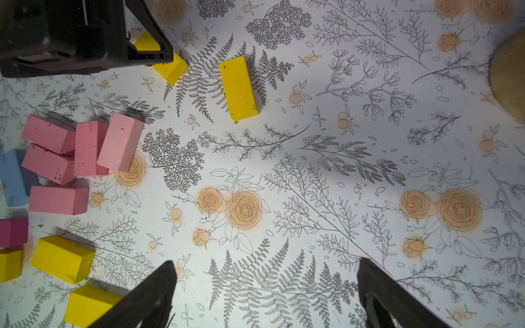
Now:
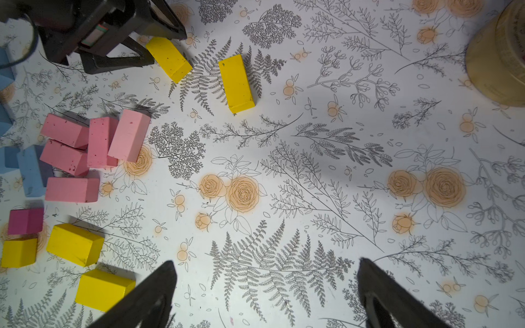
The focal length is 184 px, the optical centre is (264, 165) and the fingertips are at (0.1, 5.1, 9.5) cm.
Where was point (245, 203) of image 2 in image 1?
[246, 220]
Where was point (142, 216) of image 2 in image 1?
[135, 230]
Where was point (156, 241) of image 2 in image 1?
[151, 257]
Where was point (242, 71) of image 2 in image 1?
[245, 75]
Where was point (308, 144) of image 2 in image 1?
[315, 158]
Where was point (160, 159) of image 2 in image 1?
[154, 168]
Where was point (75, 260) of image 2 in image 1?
[63, 276]
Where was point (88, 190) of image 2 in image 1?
[76, 201]
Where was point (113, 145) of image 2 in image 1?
[102, 153]
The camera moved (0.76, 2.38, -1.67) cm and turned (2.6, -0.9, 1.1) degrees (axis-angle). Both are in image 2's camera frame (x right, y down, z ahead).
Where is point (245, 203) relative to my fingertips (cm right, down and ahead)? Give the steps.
Match in image 1: (246, 220)
Lens distortion: small
Corrected for the turn = (246, 220) rotated by (-2.6, 0.9, -1.1) degrees = (250, 229)
Parallax in y = 229 - 203 = 26 px
Pixels from centre = 229 - 165 = 64 px
Depth = (focal length * move down - pixels from centre * move ahead) / parallax = (184 * 2.38 - 64 * (-1.67)) / 26 = (437.92 - (-106.88)) / 26 = 544.8 / 26 = 21.0 cm
Right of the camera: about -2.2 cm
Down from the camera: about 4.1 cm
Offset = (right, down, depth) - fingertips = (-2.2, 4.1, 21.0) - (0.1, 5.1, 9.5) = (-2.3, -1.0, 11.5) cm
If I closed now, would that point be between the fingertips? no
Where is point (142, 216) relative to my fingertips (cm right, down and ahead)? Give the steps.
Match in image 1: (135, 230)
Lens distortion: small
Corrected for the turn = (135, 230) rotated by (-2.6, 0.9, -1.1) degrees = (138, 241)
Parallax in y = 241 - 216 = 25 px
Pixels from centre = 241 - 165 = 76 px
Depth = (focal length * move down - pixels from centre * move ahead) / parallax = (184 * 2.38 - 76 * (-1.67)) / 25 = (437.92 - (-126.92)) / 25 = 564.84 / 25 = 22.6 cm
Right of the camera: about -15.1 cm
Down from the camera: about 5.9 cm
Offset = (right, down, depth) - fingertips = (-15.1, 5.9, 22.6) - (0.1, 5.1, 9.5) = (-15.2, 0.8, 13.1) cm
If I closed now, would that point be between the fingertips? no
